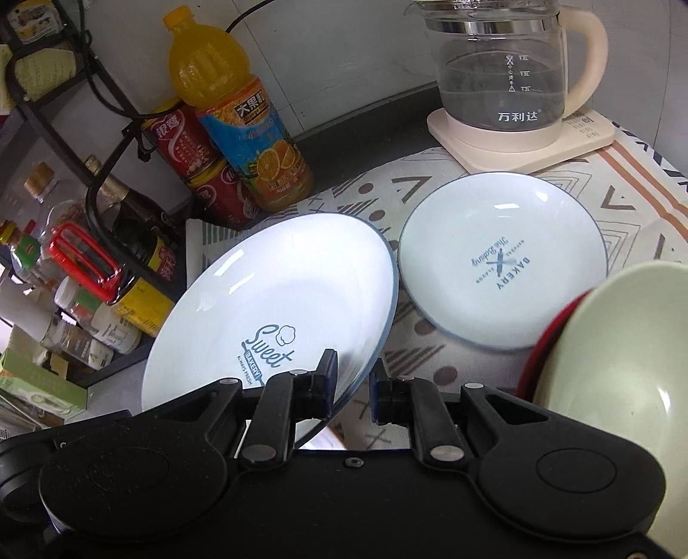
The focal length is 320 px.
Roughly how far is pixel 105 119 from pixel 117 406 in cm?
37.9

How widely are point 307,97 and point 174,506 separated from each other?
1.431 ft

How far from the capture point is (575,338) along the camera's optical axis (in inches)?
4.32

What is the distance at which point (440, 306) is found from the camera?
24.4 centimetres

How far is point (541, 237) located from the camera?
9.73 inches

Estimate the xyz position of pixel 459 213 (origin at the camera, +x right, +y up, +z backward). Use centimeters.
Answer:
(9.8, 6.4, -27.7)

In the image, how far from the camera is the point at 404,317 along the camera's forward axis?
0.26 metres

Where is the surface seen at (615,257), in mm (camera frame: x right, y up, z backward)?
(232, 24, -212)

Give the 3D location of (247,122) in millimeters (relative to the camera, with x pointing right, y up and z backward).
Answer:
(-108, 167, -288)

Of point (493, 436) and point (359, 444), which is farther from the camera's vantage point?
point (359, 444)

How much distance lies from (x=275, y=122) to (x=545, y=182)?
28.3 cm

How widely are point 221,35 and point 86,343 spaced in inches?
16.62

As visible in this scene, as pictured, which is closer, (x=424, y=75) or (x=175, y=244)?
(x=175, y=244)

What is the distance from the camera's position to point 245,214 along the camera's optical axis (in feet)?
1.30

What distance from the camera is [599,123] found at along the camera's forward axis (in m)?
0.27

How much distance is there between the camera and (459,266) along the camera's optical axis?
0.26m

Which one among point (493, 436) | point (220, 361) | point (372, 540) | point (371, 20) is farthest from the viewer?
point (371, 20)

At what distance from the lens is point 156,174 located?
352mm

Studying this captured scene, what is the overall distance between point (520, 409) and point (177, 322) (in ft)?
0.71

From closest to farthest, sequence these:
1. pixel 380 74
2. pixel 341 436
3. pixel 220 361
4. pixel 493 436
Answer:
pixel 493 436
pixel 220 361
pixel 341 436
pixel 380 74

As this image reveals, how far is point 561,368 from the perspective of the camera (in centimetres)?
10.7

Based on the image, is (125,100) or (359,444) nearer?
(359,444)

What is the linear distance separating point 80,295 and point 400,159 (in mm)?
428
